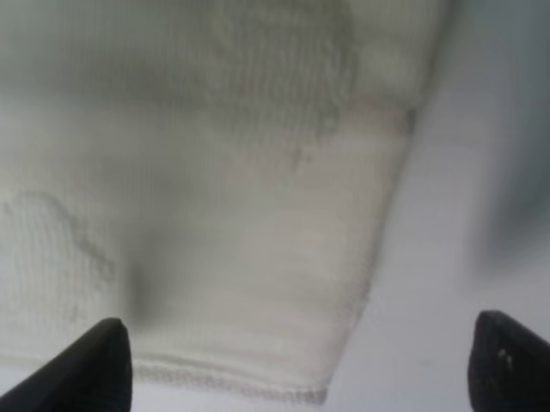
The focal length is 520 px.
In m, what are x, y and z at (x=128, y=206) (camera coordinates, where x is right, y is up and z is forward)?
(-0.034, 0.001, 0.117)

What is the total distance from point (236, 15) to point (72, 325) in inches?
3.38

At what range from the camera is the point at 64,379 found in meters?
0.092

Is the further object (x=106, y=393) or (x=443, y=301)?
(x=443, y=301)

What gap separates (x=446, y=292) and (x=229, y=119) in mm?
75

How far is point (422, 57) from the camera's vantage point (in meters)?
0.106

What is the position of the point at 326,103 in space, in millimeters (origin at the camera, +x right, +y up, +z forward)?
(9, 22, 107)

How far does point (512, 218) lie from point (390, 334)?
0.150 feet

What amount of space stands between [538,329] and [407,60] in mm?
86

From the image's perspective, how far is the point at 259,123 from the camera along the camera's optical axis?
4.26 inches

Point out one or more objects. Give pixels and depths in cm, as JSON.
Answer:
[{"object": "cream towel", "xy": [216, 214], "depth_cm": 11.8}]

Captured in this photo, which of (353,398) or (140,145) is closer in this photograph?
(140,145)

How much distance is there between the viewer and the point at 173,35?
0.100 m

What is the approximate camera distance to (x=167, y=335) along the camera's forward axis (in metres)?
0.134

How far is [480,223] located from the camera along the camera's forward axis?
0.129m

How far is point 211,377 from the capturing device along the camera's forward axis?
0.142 meters

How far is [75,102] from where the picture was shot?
106 millimetres
